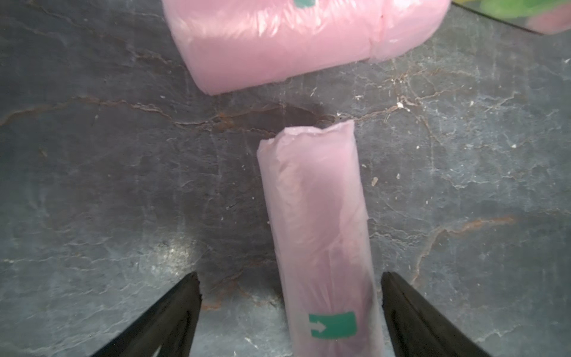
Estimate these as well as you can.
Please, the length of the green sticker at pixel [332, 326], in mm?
Probably 20 millimetres.
